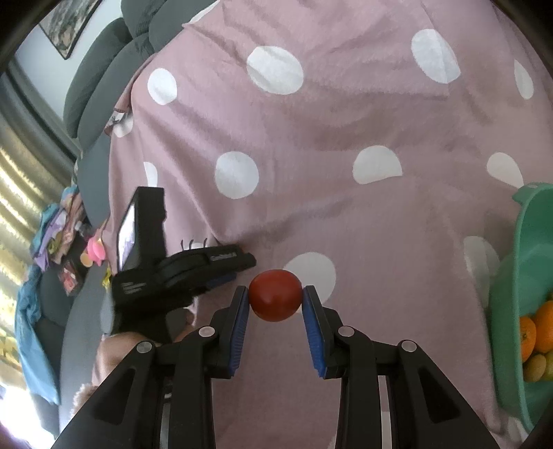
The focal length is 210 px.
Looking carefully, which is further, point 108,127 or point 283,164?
point 108,127

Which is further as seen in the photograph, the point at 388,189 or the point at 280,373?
the point at 388,189

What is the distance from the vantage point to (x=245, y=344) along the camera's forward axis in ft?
0.698

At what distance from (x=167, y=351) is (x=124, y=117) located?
496 mm

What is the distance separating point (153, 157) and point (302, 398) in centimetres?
40.1

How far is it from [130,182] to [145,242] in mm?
340

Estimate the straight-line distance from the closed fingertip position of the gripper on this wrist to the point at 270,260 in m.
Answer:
0.136

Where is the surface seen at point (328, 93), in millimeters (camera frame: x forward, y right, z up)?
(202, 62, 166)

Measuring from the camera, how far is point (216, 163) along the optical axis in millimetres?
294

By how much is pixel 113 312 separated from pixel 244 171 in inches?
9.87

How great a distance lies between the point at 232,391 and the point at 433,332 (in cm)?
20.4

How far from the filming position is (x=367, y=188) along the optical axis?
0.217 meters

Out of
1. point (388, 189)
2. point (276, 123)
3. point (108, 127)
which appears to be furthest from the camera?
point (108, 127)

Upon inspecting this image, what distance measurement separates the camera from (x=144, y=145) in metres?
0.305

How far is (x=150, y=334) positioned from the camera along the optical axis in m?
0.115

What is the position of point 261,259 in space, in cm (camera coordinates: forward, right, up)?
(27.2, -1.8, -2.9)

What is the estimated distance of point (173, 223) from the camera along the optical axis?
0.323 meters

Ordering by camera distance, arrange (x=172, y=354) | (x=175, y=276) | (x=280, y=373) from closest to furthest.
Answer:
(x=172, y=354), (x=175, y=276), (x=280, y=373)

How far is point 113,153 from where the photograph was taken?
35.2cm

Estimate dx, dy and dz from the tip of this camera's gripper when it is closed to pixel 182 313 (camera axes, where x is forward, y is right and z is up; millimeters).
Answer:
(22, -75, -24)

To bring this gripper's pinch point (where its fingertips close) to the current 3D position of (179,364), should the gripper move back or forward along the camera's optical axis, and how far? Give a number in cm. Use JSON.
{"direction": "back", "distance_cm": 7.2}

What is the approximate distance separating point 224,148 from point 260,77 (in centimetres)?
11.8

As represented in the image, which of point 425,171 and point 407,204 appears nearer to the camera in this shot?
point 407,204

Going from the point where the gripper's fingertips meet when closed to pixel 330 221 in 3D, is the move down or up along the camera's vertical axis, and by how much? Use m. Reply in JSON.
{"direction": "up", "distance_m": 0.054}

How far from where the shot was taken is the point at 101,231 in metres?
0.383

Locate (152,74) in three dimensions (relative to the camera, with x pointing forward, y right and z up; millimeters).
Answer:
(232, -206, 272)

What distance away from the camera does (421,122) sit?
0.192 meters
